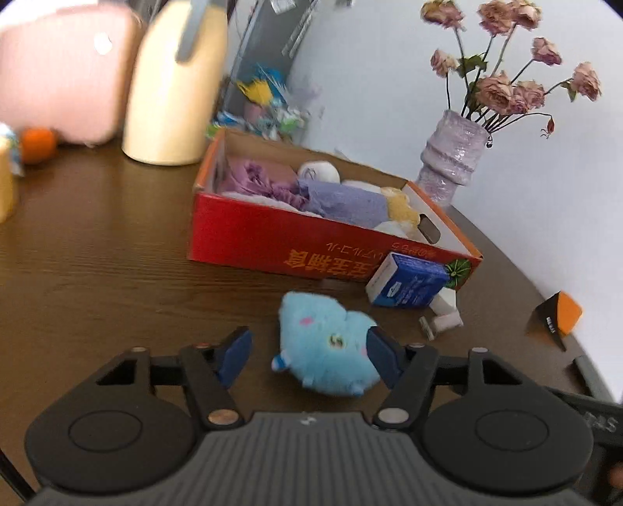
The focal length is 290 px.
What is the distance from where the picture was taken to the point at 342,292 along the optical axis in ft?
0.931

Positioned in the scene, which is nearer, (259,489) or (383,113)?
(259,489)

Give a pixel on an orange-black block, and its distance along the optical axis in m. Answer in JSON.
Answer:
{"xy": [557, 315], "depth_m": 0.396}

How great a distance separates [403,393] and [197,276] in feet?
0.676

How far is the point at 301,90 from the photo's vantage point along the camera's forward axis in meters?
2.135

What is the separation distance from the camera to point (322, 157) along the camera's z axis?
1.420 ft

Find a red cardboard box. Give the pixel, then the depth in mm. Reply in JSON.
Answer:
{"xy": [273, 241], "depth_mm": 245}

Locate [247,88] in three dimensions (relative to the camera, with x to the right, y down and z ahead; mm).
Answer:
(-576, -1592, 2302)

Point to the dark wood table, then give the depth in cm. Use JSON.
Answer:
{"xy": [97, 253], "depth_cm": 20.8}

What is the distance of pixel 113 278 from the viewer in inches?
7.70

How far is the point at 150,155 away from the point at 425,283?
1.296 feet

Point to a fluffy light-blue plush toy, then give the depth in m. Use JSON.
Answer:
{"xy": [329, 345], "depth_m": 0.181}

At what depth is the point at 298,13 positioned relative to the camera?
205.6 cm

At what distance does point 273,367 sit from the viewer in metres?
0.178

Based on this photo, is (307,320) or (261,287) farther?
(261,287)

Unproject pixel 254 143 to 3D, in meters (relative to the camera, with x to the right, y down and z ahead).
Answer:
(-0.082, -0.174, 0.400)

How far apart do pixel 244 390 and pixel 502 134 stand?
873mm

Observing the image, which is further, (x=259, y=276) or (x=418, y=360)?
(x=259, y=276)

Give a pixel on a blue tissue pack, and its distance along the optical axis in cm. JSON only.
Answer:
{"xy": [409, 286], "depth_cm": 27.2}

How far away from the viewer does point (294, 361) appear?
6.76 inches

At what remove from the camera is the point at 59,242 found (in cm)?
19.5

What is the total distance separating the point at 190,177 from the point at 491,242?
715mm

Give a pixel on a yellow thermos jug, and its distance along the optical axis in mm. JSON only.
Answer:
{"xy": [175, 86], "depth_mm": 306}
